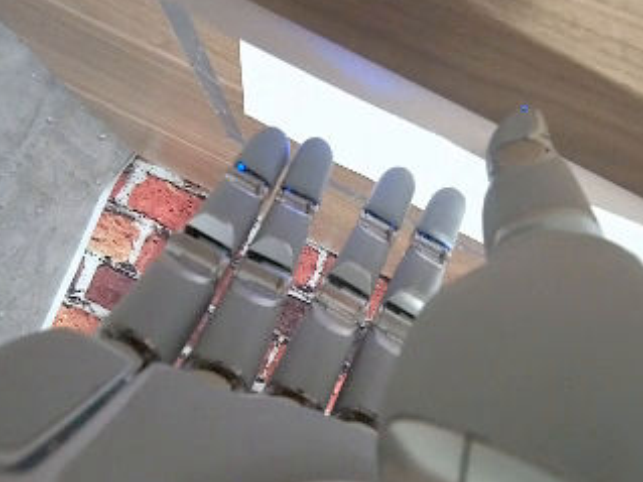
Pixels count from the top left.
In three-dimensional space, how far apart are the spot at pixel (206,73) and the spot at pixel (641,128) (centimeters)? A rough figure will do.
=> 25 cm
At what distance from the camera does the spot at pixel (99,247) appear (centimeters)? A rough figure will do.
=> 66 cm
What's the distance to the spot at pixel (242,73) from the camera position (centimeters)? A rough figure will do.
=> 28 cm
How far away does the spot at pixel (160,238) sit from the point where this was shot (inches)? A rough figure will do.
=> 26 in
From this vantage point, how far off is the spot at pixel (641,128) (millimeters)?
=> 169 mm
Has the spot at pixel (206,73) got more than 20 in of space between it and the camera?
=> no
